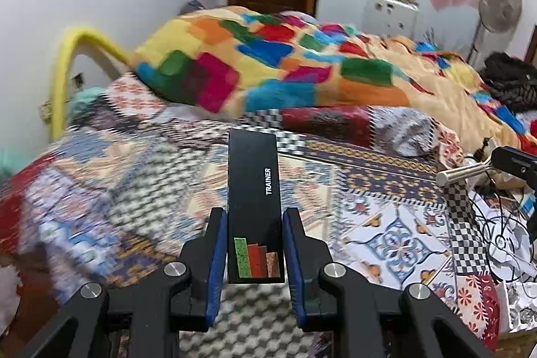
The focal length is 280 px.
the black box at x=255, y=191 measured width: 0.024m
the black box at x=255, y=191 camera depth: 0.125m
